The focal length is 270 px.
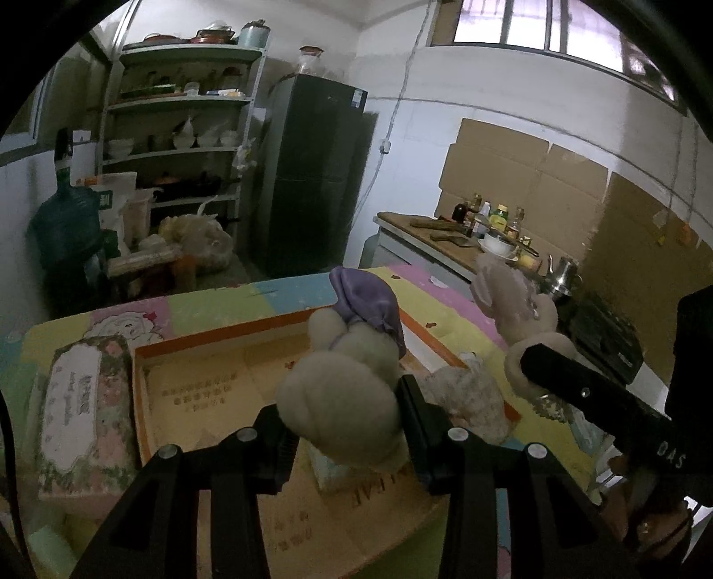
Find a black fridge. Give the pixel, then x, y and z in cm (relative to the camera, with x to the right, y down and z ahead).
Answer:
(311, 177), at (-29.4, -91.1, 170.4)

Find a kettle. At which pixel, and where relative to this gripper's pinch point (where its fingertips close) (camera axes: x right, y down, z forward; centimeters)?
(562, 276), offset (91.2, -18.6, 80.8)

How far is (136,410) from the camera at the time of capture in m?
0.14

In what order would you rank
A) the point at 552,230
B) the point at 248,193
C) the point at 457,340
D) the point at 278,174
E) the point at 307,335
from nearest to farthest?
the point at 307,335 → the point at 457,340 → the point at 552,230 → the point at 278,174 → the point at 248,193

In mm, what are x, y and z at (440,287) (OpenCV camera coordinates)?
(164, -44, 502)

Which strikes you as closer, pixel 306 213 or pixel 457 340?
pixel 457 340

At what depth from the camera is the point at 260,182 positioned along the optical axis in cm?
174.2

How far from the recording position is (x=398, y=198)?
1780mm

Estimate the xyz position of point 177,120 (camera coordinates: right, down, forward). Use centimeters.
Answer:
(-118.2, -126.8, 119.8)

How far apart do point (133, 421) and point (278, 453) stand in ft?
0.52

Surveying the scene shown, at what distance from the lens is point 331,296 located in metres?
0.40

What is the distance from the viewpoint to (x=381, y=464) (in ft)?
0.32

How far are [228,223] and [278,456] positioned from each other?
201.3 cm

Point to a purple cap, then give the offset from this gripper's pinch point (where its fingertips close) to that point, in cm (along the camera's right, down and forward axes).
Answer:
[369, 299], offset (0.7, -4.0, -0.4)

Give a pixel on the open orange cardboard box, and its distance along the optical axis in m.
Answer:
(214, 382), 0.219 m

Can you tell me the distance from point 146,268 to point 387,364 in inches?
35.67

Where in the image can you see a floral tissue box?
[84, 409]

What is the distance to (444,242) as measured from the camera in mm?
1028

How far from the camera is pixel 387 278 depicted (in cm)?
47.9

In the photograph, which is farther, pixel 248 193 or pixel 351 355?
pixel 248 193

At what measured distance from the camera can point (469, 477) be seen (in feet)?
0.19

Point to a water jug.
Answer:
(67, 222)

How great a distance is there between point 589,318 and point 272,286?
976 millimetres
